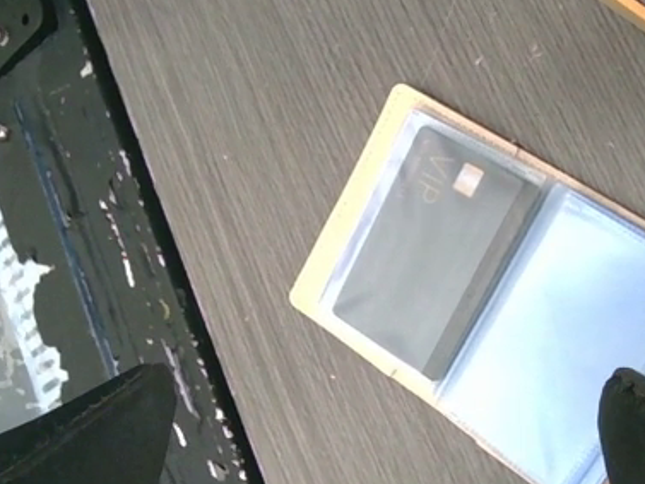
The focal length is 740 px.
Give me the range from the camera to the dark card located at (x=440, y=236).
Approximately 280 millimetres

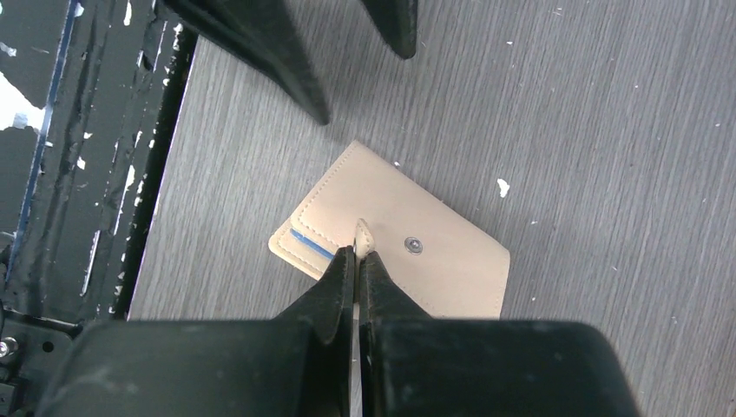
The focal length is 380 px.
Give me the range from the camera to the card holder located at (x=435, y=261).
Approximately 171 millimetres

